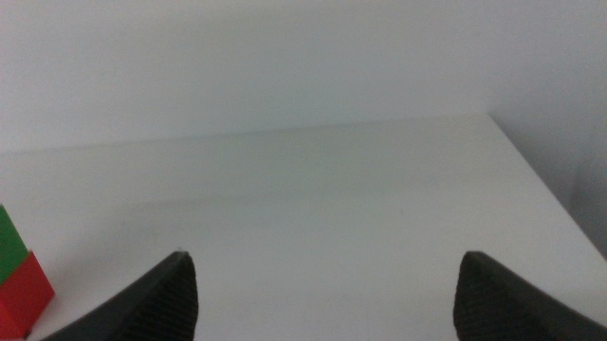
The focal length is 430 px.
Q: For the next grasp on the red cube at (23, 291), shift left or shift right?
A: Left
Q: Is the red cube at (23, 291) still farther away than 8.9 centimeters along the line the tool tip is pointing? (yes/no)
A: Yes
